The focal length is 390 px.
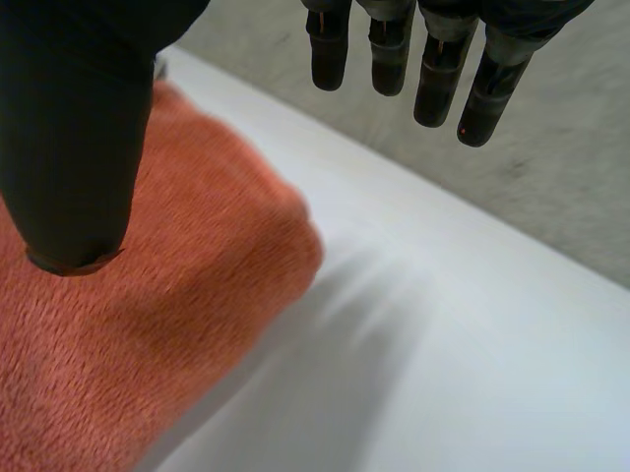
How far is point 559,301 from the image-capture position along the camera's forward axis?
0.387 m

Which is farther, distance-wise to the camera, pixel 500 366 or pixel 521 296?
pixel 521 296

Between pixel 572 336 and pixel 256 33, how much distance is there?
2.118 ft

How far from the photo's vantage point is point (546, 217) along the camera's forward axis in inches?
20.45

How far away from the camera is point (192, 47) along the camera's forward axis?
762 mm

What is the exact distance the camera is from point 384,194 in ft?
1.543

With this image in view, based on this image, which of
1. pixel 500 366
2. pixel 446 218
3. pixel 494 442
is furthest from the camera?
pixel 446 218

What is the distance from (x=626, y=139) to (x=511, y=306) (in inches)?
11.20

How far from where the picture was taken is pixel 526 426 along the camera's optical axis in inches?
8.88

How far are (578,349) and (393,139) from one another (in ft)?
1.260

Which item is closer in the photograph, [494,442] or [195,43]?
[494,442]

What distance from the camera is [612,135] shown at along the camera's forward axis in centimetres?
45.8

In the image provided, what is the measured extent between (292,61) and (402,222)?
391mm

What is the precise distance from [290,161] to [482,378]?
0.299 meters

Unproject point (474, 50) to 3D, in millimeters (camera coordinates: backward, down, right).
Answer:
(-509, -241, 216)

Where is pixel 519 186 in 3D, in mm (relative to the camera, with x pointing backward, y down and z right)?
(-527, -64, 284)

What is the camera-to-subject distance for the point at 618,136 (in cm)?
45.6

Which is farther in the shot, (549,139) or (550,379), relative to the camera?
(549,139)

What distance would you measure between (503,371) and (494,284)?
0.402ft

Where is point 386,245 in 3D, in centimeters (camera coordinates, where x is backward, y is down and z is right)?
(-35.8, 1.2, 6.9)

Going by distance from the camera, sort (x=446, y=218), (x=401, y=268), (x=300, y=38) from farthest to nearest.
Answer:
(x=300, y=38) → (x=446, y=218) → (x=401, y=268)

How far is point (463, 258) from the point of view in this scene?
392 mm

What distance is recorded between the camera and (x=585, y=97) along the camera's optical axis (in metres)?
0.462
